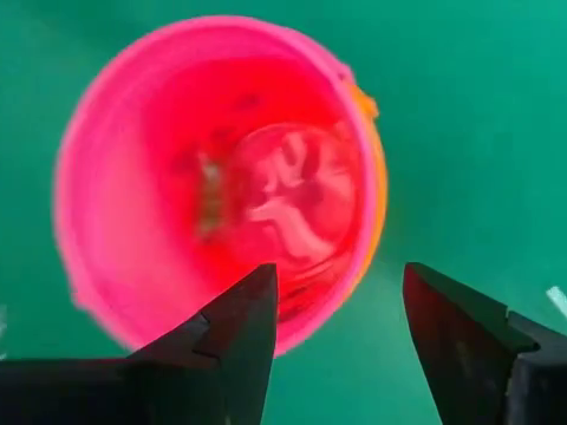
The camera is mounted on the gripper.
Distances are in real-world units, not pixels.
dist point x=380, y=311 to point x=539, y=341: 224 millimetres
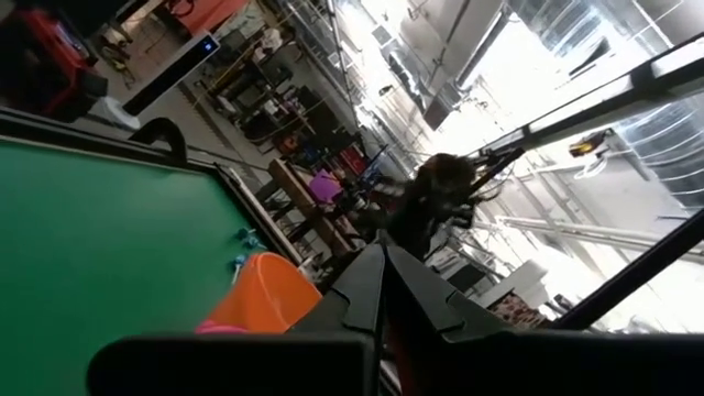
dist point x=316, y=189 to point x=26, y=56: 1589 millimetres
